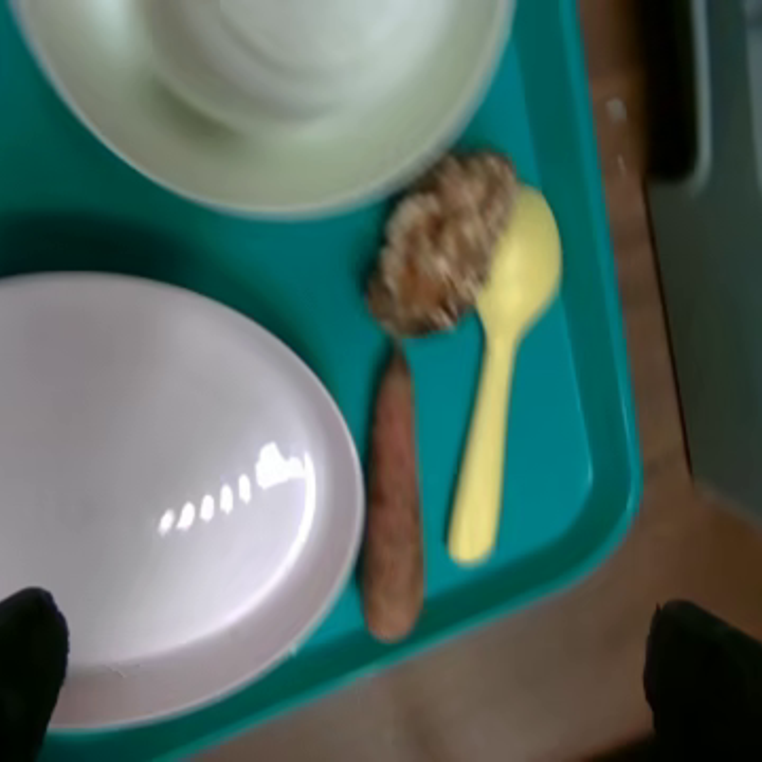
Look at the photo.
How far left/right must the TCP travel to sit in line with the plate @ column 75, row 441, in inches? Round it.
4 in to the left.
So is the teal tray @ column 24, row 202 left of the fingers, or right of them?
Left.
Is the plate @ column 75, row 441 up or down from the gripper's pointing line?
For pointing at the plate @ column 75, row 441, the required vertical shift in the gripper's own frame is down.
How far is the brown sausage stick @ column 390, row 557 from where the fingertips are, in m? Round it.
About 0.18 m straight-line.
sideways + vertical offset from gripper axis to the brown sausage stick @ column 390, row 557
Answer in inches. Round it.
It's 1 in to the right and 4 in down.
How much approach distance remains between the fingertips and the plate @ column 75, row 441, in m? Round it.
The plate @ column 75, row 441 is 0.14 m ahead.
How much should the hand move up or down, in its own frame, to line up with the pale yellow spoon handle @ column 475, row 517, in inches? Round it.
Go 4 in down.
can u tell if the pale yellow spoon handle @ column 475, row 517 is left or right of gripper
Right!
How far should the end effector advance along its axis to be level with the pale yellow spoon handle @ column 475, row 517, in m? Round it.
0.17 m from the fingertips.
